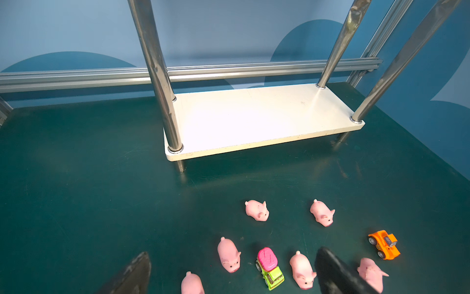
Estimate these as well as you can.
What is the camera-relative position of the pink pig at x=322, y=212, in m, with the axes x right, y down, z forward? (0.176, 0.091, 0.319)
